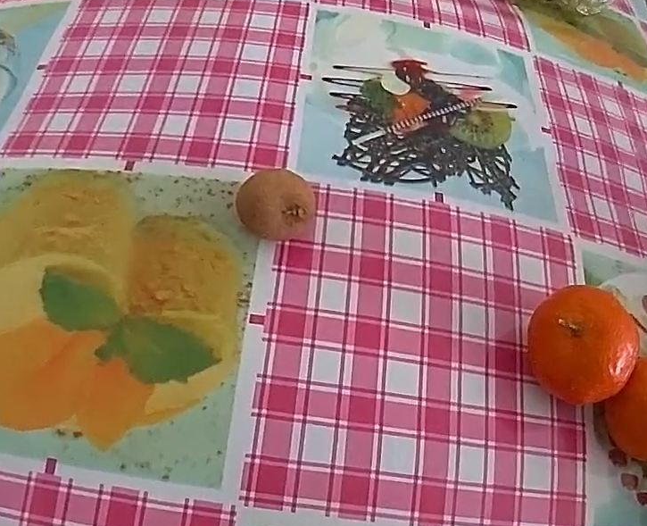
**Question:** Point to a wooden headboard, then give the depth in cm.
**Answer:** The camera can't see the wooden headboard from here.

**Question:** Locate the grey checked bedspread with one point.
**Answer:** I don't see any grey checked bedspread in this image.

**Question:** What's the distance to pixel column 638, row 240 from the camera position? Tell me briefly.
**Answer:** About 23.1 cm from the camera.

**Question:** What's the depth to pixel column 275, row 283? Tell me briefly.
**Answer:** Close to 19.1 cm.

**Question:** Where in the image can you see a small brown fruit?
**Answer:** column 276, row 200

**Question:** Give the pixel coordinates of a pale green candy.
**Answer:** No pale green candy in view, so I can't say.

